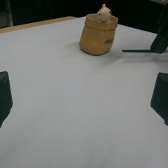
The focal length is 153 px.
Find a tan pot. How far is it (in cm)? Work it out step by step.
Pixel: (99, 37)
Edge pixels: (84, 26), (114, 33)
Apparent span = √((114 - 84)² + (33 - 26)²) = 31 px
Actual span ≈ 7.0 cm
Distance from the camera = focal length · actual span / apparent span = 153 · 7.0 / 31 = 34.5 cm
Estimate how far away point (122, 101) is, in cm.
23.7
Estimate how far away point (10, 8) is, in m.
1.823
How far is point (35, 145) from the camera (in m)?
0.163
